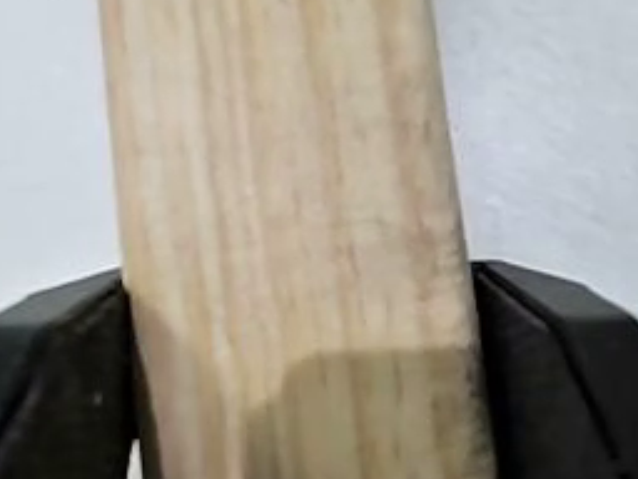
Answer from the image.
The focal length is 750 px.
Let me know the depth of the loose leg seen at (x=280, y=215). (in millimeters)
87 millimeters
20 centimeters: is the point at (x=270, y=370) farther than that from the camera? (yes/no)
no
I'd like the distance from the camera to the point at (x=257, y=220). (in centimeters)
8.7 centimeters
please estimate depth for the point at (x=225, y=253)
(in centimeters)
8.8 centimeters
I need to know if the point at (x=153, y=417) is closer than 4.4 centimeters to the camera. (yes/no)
no
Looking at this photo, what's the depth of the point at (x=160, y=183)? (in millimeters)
91 millimeters
